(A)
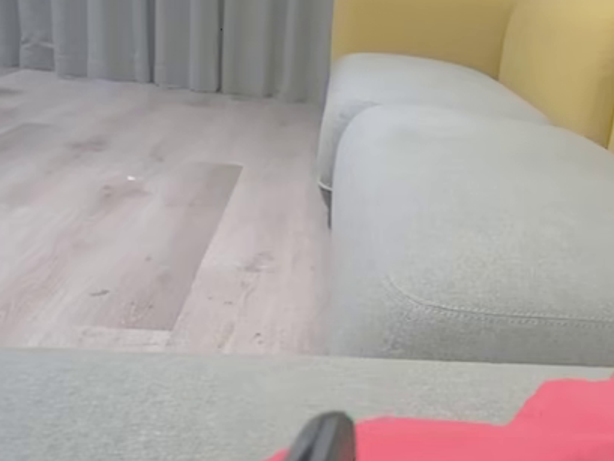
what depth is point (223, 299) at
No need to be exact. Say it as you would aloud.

one hundred forty-seven centimetres

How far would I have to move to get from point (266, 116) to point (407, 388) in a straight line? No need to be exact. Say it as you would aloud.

two hundred ninety-eight centimetres

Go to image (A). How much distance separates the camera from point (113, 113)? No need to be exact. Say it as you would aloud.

three hundred ten centimetres

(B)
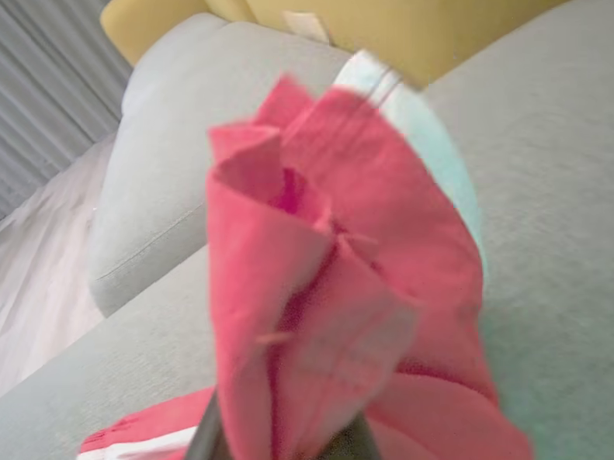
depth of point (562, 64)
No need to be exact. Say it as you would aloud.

twenty-nine centimetres

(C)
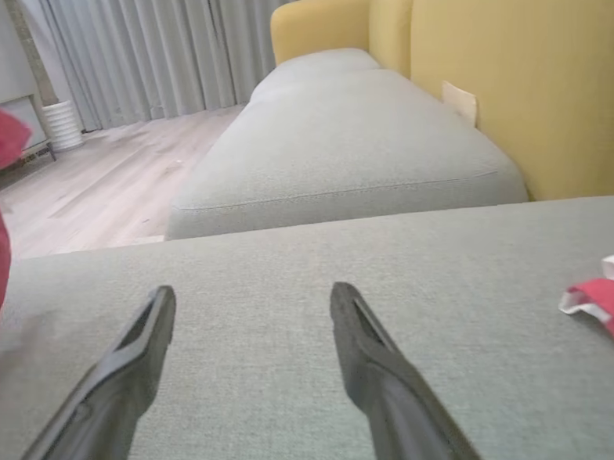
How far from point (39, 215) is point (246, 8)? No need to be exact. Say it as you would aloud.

two hundred fifty-five centimetres

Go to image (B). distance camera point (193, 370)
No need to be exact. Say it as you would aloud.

twenty-three centimetres

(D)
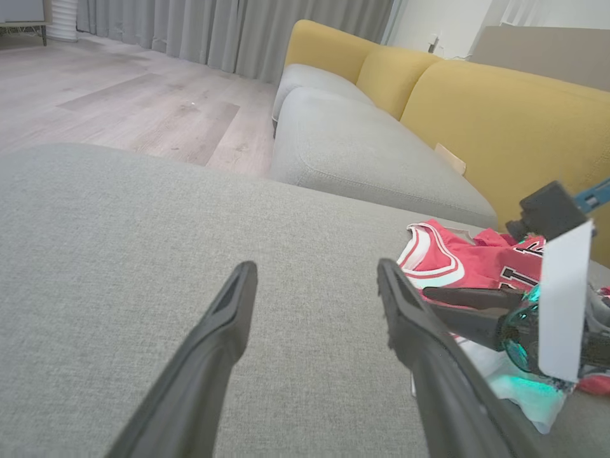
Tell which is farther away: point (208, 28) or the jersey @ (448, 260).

point (208, 28)

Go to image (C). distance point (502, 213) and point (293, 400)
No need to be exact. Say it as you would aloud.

twenty-eight centimetres

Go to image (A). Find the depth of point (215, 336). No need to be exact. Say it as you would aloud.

one hundred thirty-one centimetres

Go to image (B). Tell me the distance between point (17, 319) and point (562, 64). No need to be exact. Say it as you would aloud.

one hundred ninety-four centimetres

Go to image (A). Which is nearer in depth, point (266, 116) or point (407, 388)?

point (407, 388)

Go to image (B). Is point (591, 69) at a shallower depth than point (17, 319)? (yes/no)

yes

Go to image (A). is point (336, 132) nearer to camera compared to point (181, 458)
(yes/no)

no

